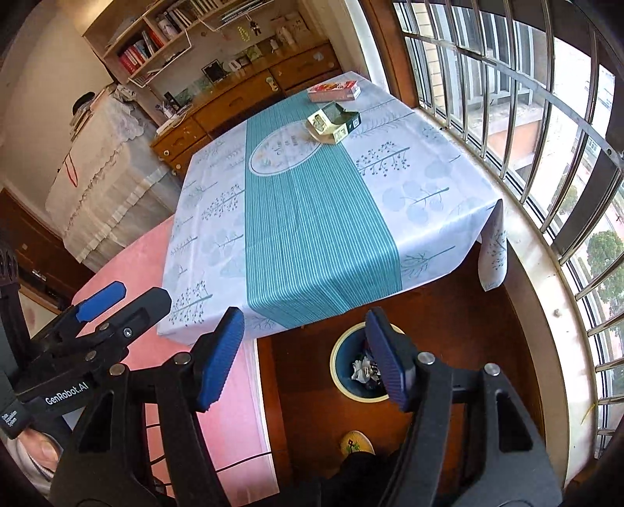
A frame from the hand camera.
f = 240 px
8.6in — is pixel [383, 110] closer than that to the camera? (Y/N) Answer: N
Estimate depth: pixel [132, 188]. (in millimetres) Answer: Around 1262mm
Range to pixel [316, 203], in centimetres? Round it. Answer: Around 40cm
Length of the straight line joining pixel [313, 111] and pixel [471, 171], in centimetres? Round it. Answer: Around 44cm
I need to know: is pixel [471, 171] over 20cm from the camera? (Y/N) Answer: Y
